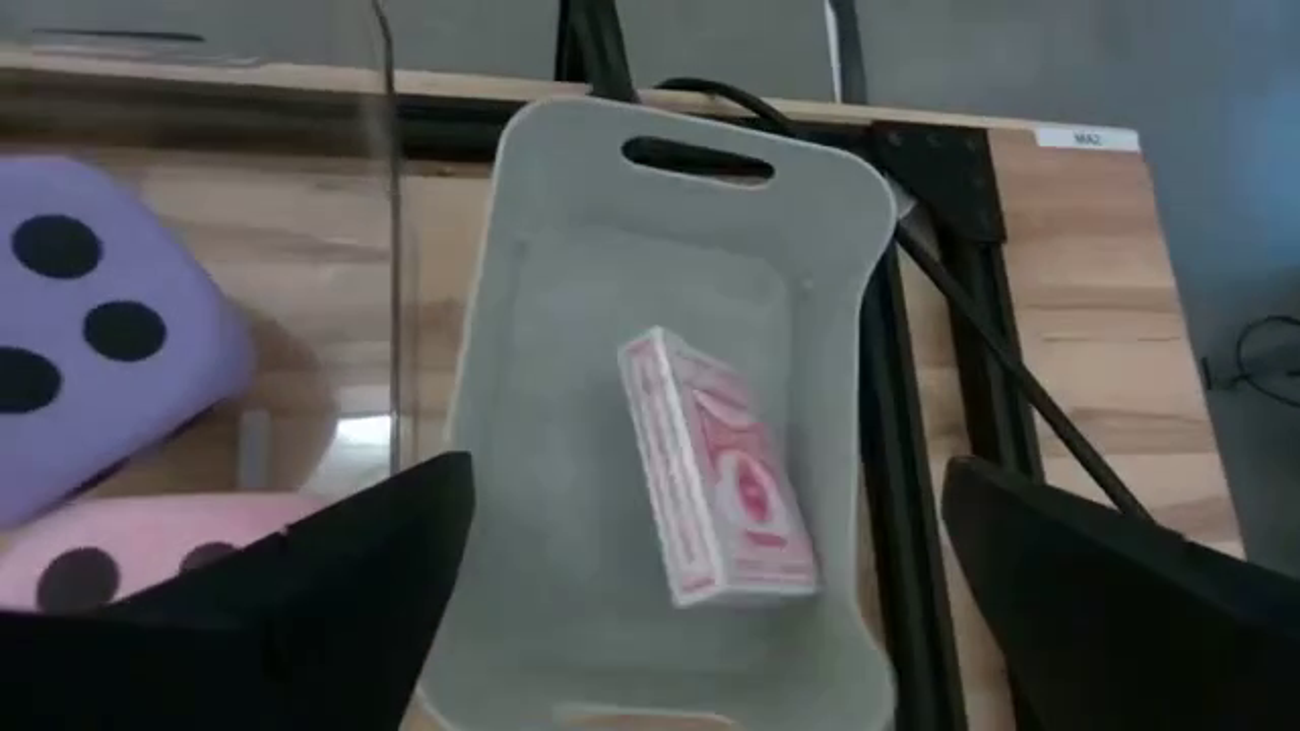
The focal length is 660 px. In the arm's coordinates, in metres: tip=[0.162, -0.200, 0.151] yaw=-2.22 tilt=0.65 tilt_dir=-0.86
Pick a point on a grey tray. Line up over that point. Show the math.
Grey tray: pixel (533, 435)
Spot straight below the gripper: (615, 524)
Error right in the picture ≈ -0.033 m
Error up in the picture ≈ 0.034 m
Picture right, in the arm's axes = (cos(yaw), sin(yaw)) = (cos(-2.22), sin(-2.22)) = (-0.605, -0.797)
Picture up, in the arm's axes = (-sin(yaw), cos(yaw)) = (0.797, -0.605)
Move = error right · picture right + error up · picture up = -0.033 · (-0.605, -0.797) + 0.034 · (0.797, -0.605) = (0.047, 0.006) m
Target = tip + move = (0.162, -0.200) + (0.047, 0.006) = (0.209, -0.194) m
Length of the move = √(0.047² + 0.006²) = 0.047 m
Lined up before the move (within 0.02 m)? 0.047 ≥ 0.02, so no
